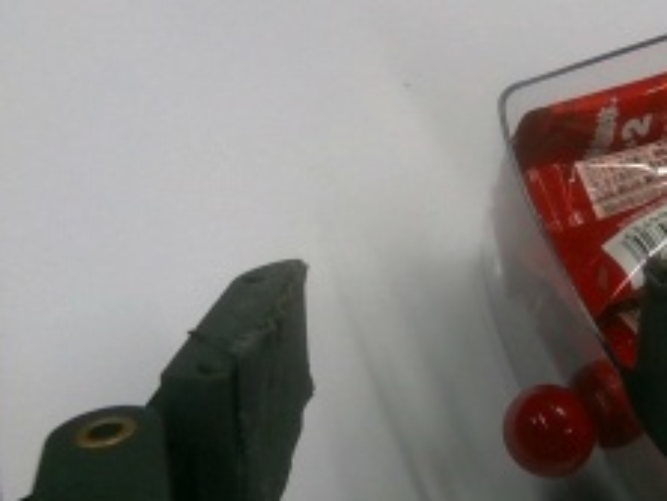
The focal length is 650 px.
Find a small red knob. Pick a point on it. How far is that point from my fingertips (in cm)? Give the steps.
Where the fingertips would meet: at (464, 300), depth ≈ 11.2 cm
Small red knob: at (546, 430), depth ≈ 10.4 cm
Forward = object depth - fingertip depth = 10.4 - 11.2 = -0.8 cm
Right of the fingertips ≈ 1.3 cm
Down from the fingertips ≈ 2.0 cm
Distance = sqrt(forward^2 + right^2 + down^2) = sqrt((-0.8)^2 + 1.3^2 + 2.0^2) = 2.5 cm
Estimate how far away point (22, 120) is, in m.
0.176
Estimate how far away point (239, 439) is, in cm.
7.0
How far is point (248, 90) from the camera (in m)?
0.201
